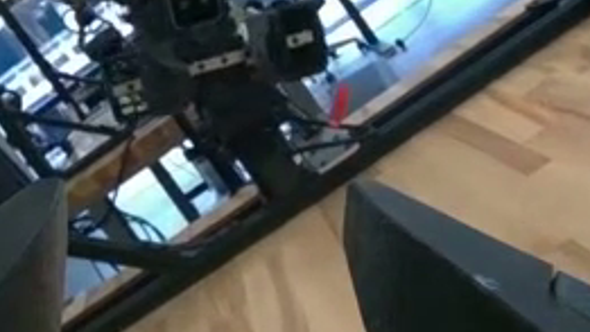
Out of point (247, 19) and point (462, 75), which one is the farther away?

That would be point (462, 75).

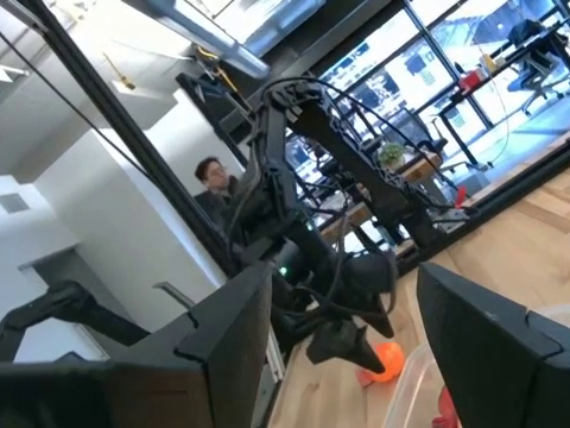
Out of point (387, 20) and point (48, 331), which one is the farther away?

That would be point (387, 20).

